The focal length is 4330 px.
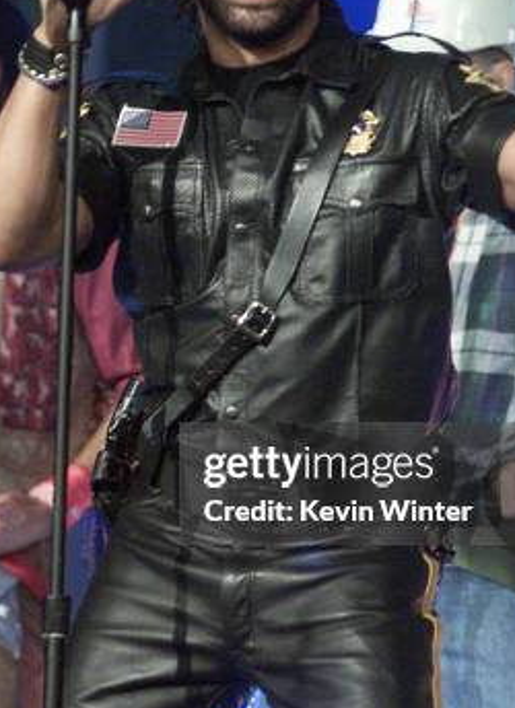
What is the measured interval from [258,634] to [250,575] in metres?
0.09

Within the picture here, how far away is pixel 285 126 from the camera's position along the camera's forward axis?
6792mm

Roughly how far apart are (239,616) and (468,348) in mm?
2521

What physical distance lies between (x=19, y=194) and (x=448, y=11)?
9.69 feet

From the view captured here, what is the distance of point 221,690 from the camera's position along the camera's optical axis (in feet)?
21.2

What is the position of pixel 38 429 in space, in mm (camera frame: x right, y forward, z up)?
(-504, 9964, -173)

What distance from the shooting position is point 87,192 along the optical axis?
271 inches

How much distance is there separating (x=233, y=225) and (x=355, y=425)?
0.41m

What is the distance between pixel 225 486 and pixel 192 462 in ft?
0.30

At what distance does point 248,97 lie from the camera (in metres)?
6.86

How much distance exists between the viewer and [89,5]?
6533 millimetres

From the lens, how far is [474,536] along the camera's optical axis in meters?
7.41

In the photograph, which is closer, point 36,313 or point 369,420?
point 369,420

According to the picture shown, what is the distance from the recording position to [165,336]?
673cm

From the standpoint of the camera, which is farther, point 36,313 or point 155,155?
point 36,313

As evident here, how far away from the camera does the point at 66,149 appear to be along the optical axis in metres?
6.41

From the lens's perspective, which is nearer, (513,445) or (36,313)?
(513,445)

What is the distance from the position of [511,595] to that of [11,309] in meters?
2.13

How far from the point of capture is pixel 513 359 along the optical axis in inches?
342

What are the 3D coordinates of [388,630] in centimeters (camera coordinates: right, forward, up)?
(19, 626, -40)

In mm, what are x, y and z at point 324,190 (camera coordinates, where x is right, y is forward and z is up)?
(102, 6583, 249)
